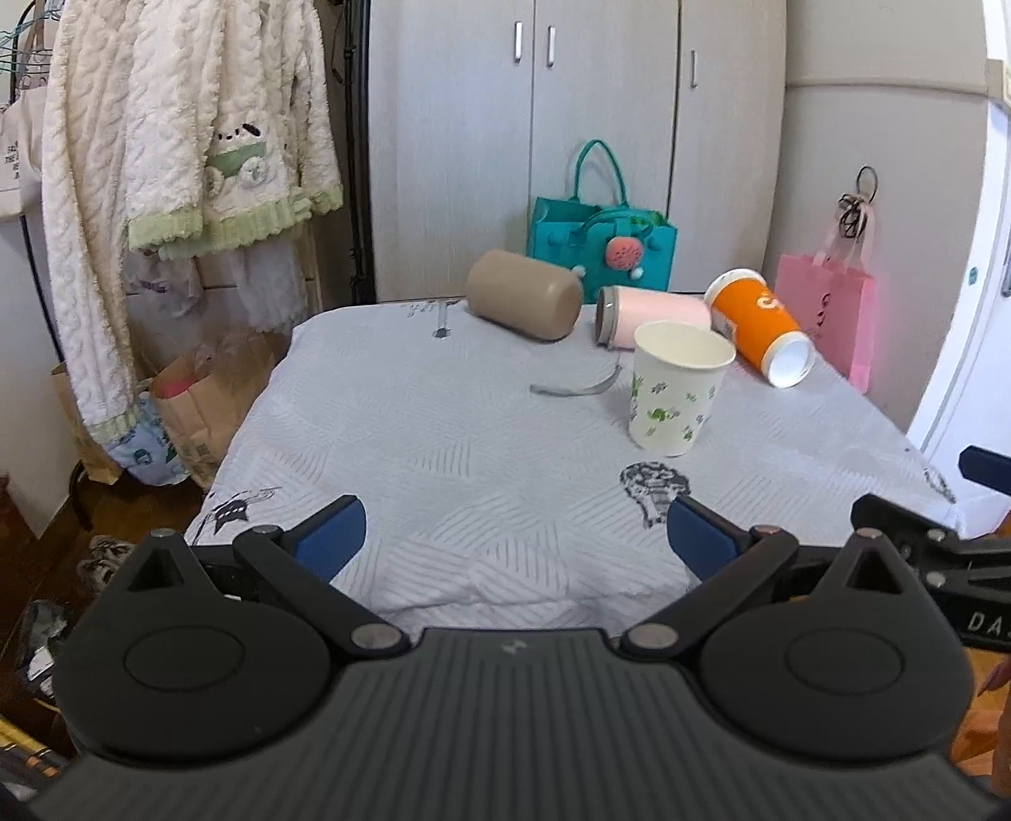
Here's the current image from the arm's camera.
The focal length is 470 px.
If the orange cup at 749,314 were perfectly sharp in this shot, would any blur on the white paper cup at 682,363 come from it being in front of the focus or behind the focus? Answer: in front of the focus
Would the orange cup at 749,314 lead if the white paper cup at 682,363 and the orange cup at 749,314 got reeled in toward the camera together? Answer: no
Was the camera aimed too far left to have the orange cup at 749,314 centred? Answer: yes
